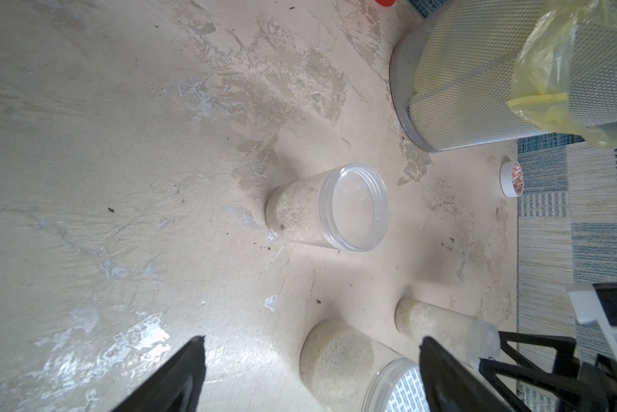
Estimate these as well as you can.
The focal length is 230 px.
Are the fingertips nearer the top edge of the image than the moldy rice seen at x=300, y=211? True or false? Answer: False.
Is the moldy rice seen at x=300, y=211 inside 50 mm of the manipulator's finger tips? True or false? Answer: False.
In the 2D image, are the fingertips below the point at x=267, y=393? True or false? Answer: False.
